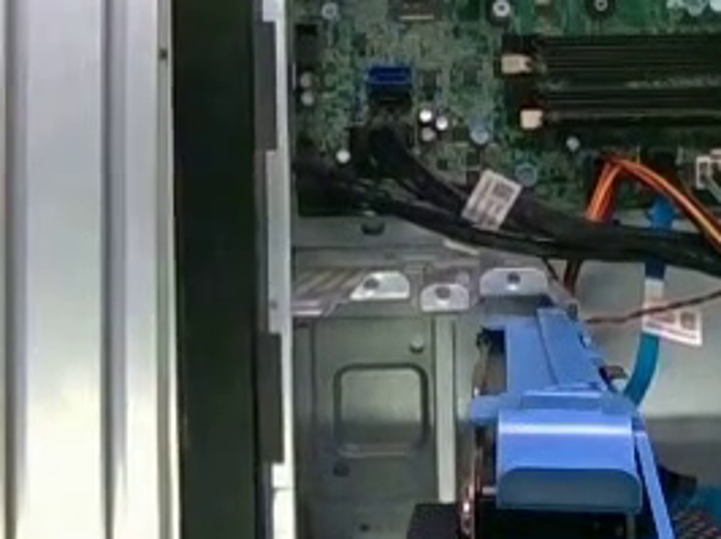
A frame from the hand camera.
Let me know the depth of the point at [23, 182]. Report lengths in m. approximately 0.45 metres
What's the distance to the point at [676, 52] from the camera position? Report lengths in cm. approximately 40 centimetres
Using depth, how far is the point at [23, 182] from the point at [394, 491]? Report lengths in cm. approximately 20 centimetres
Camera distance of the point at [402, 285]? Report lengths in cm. approximately 28 centimetres
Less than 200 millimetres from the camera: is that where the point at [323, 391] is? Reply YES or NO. NO
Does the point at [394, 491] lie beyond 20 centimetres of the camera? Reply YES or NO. YES
